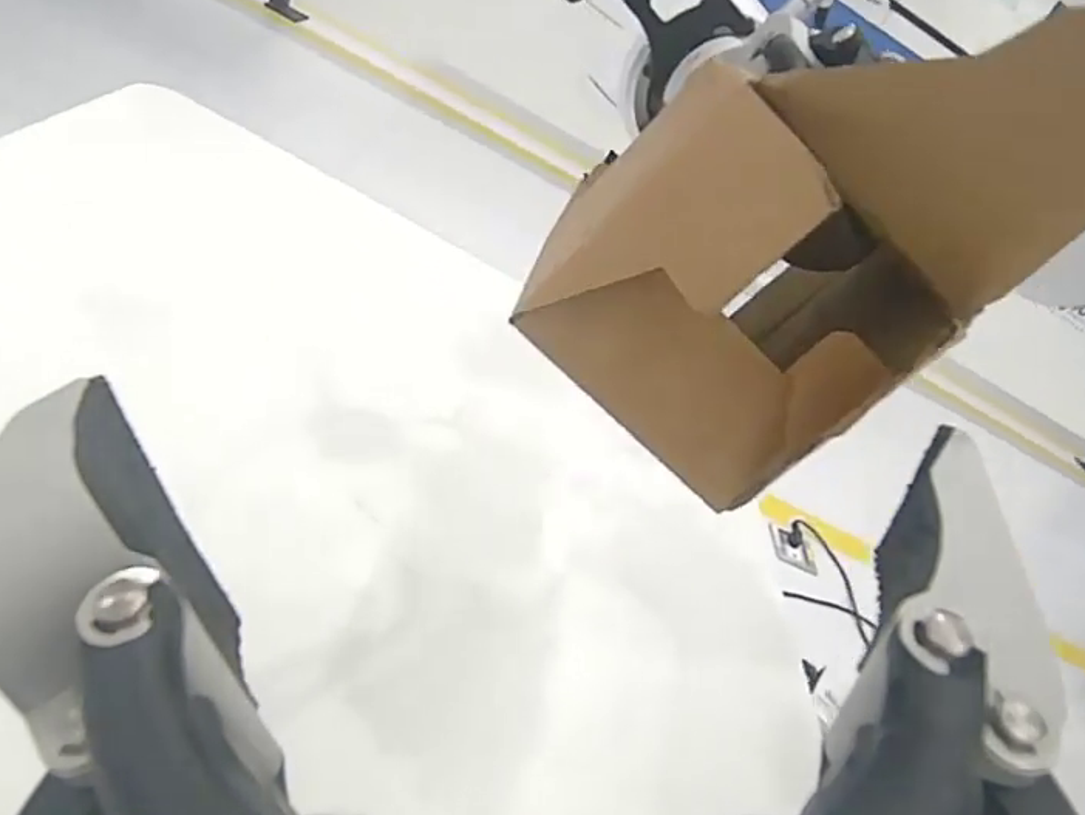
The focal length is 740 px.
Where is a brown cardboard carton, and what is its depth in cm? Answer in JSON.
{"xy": [972, 166], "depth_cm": 13.9}
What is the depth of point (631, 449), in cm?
57.4
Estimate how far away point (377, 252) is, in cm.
58.5
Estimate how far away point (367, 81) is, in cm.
281.5
